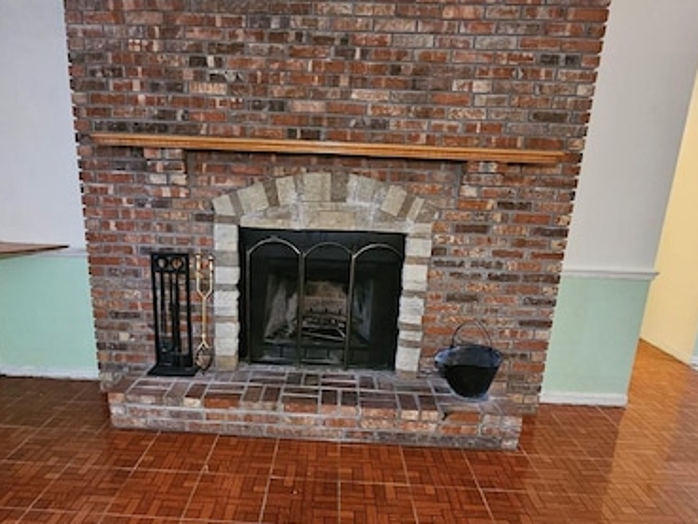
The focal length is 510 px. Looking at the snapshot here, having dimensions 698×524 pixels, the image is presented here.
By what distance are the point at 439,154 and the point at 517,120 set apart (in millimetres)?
471

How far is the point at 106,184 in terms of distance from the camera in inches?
108

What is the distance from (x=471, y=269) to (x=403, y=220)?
463 millimetres

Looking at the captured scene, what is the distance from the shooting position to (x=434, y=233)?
280 centimetres

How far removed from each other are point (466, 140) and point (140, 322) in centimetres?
204

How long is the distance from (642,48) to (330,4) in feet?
5.27

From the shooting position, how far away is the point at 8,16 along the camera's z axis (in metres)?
2.67

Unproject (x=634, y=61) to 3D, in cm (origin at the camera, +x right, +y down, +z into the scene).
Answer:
(144, -101, 283)

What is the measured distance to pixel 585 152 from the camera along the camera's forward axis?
289 cm

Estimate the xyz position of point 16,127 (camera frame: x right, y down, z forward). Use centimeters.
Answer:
(-185, -74, 276)

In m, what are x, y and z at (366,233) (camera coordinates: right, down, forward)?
(0.08, -0.14, 2.85)

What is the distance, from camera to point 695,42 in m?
2.85

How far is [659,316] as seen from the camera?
14.3ft

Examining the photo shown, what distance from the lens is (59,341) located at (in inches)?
118

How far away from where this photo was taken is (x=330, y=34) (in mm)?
2612

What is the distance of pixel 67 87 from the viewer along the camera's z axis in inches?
107

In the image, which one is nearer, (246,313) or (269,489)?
(269,489)

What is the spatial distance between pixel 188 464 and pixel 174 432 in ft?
1.04

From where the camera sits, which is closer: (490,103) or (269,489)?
(269,489)

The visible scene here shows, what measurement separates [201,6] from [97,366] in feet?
6.88

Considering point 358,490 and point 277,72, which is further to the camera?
point 277,72
